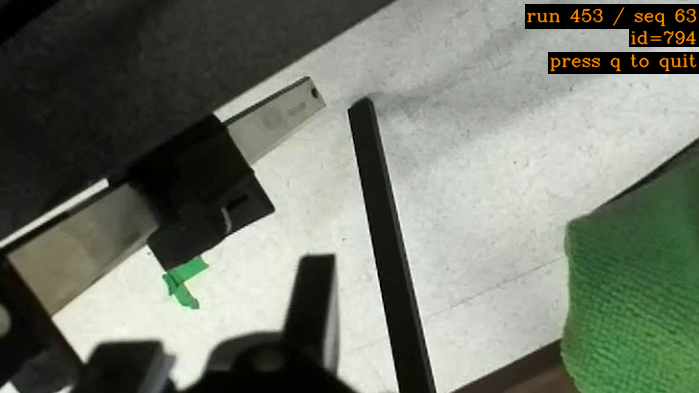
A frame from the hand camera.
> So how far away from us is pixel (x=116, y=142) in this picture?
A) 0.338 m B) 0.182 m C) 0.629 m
B)
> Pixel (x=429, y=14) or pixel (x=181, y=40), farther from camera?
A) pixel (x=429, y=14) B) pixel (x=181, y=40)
A)
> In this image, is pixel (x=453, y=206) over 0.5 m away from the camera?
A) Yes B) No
A)
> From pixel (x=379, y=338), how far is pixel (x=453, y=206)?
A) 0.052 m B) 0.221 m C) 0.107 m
B)
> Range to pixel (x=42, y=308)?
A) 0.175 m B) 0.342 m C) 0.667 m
A)
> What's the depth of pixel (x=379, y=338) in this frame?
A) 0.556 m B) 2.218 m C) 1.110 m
C)
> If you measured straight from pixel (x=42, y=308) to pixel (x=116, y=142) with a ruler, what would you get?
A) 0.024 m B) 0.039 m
B)
